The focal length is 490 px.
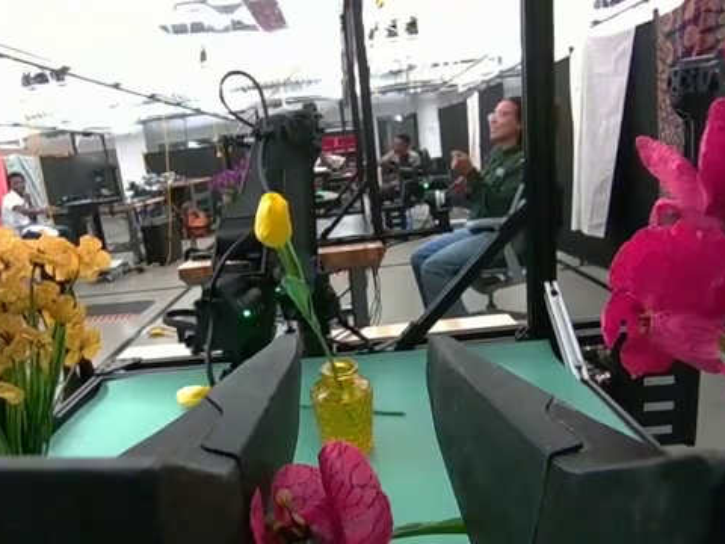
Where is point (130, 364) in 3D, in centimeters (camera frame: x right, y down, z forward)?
(-41.8, 16.7, 84.7)

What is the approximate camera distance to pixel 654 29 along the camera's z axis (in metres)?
3.075

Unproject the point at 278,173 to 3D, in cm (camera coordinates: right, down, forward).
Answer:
(-11.4, -13.3, 65.2)

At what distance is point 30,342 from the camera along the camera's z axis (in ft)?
0.960

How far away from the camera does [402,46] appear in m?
4.767

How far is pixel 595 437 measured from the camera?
0.065 m

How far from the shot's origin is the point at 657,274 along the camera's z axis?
0.112 metres

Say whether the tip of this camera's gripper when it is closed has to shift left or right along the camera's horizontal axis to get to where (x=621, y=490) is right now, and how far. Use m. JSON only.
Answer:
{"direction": "right", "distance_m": 0.024}

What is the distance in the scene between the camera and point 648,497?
0.047 meters

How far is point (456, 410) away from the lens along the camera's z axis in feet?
0.288

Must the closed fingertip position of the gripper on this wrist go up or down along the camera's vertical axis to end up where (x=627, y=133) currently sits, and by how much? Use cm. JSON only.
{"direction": "up", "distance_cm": 93.4}

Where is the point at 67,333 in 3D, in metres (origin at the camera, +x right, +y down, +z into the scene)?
(-0.225, 0.047, 0.355)

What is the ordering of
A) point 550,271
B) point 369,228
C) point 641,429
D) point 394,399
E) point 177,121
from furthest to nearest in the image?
point 177,121 > point 369,228 > point 550,271 > point 394,399 > point 641,429

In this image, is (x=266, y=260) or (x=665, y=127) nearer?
(x=266, y=260)

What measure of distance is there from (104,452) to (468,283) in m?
0.572

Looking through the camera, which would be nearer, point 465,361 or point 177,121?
point 465,361

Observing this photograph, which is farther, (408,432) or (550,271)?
(550,271)

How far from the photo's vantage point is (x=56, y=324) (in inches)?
13.29

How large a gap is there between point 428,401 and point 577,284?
11.220ft

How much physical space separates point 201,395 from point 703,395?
2.597 feet

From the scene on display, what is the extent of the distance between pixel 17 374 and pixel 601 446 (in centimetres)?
33.4

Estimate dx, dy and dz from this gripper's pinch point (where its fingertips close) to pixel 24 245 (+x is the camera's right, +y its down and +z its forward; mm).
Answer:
(-216, -37, 183)

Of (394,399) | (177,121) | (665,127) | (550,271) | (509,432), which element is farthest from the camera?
(177,121)

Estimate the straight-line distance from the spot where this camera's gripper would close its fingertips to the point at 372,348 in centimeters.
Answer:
72.6

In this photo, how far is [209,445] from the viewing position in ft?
0.193

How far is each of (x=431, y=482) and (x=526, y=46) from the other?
0.586 meters

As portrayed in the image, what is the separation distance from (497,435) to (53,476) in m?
0.060
